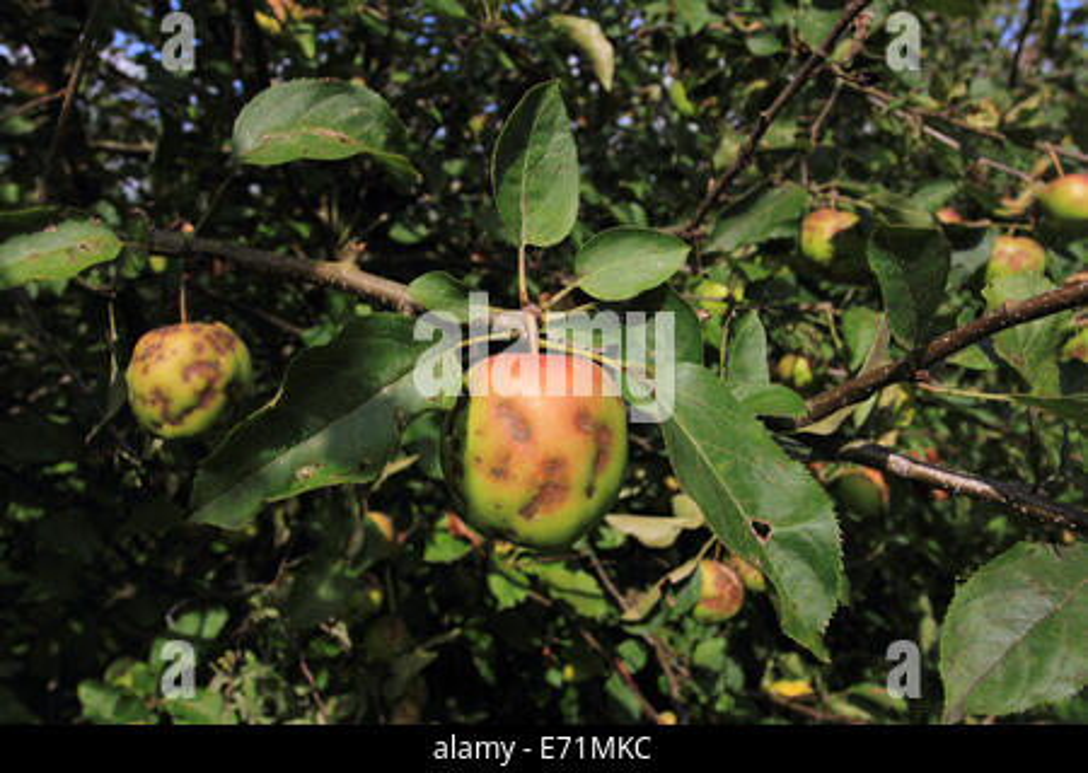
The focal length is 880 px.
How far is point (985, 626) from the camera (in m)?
0.276
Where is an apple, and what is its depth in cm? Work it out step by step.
Position in the image: (537, 448)
Edge pixels: (521, 544), (554, 356)
Apparent span = sqrt((554 - 521)^2 + (544 - 356)^2) = 191 px
Real span: about 5.7 cm
Distance from the camera = focal length * real span / apparent span = 880 * 5.7 / 191 = 26.3 cm
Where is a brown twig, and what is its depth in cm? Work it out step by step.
Position in the image: (286, 266)
Edge pixels: (148, 235), (414, 303)
Apparent span = sqrt((414 - 148)^2 + (303 - 235)^2) = 275 px
Real span: about 9.7 cm
Distance from the camera = focal length * real span / apparent span = 880 * 9.7 / 275 = 31.0 cm
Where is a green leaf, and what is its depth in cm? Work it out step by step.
Position in the image: (757, 501)
Edge pixels: (678, 368), (825, 658)
Apparent span = sqrt((825 - 678)^2 + (658 - 368)^2) = 325 px
Real span: about 9.0 cm
Distance from the camera = focal length * real span / apparent span = 880 * 9.0 / 325 = 24.4 cm
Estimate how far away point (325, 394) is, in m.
0.251
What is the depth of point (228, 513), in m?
0.243
